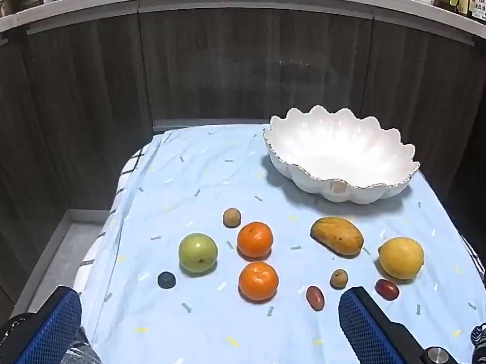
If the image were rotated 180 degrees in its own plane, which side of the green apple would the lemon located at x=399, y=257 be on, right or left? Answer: Left.
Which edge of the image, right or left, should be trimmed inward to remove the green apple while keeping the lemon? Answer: Left.
